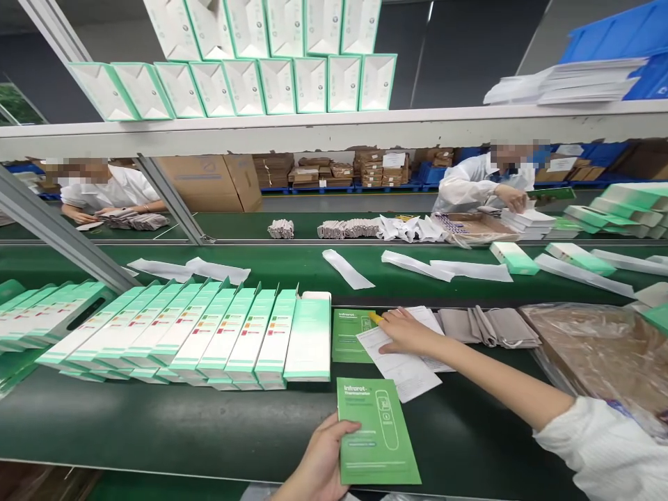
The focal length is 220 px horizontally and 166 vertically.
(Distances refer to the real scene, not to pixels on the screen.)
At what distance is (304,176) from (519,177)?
2.581 meters

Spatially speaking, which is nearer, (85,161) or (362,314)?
(362,314)

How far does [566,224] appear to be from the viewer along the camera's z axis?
79.8cm

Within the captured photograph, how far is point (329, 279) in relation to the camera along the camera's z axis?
2.244ft

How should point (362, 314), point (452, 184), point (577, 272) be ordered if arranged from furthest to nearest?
point (452, 184) > point (577, 272) > point (362, 314)

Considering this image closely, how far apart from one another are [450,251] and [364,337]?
1.755ft

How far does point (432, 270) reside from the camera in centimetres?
66.7

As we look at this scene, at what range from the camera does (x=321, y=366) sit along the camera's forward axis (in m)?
0.321

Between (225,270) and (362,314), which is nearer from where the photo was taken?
(362,314)

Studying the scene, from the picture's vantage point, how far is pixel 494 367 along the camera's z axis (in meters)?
0.311

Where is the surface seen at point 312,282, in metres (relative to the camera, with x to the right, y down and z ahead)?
(-0.066, 0.132, 0.664)

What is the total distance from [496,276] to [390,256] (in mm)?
309

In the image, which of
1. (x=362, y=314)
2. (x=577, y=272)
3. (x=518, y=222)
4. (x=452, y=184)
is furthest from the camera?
(x=452, y=184)

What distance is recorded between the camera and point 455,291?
2.055 ft

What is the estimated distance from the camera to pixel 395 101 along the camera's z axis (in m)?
3.184

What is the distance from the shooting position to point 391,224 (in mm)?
871

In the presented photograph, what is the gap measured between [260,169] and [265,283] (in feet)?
9.851

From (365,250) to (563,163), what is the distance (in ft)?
11.434

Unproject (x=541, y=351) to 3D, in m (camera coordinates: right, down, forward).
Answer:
(0.405, 0.261, 0.429)

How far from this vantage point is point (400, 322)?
1.406ft

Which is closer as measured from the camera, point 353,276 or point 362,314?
point 362,314

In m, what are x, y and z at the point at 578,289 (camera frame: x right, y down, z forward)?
(0.694, 0.149, 0.627)

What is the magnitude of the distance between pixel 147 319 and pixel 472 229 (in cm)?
112.8
